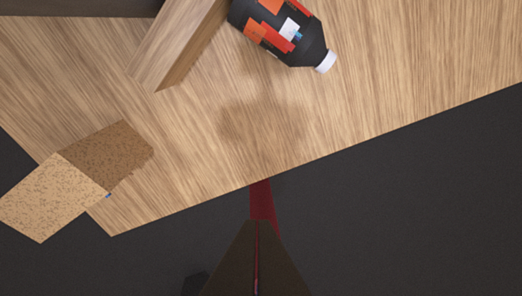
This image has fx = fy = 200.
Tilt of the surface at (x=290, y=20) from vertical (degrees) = 79
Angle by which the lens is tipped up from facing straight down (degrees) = 24
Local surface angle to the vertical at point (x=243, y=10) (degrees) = 62
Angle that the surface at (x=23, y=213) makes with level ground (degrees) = 0
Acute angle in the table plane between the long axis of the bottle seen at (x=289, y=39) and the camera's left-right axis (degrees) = 33
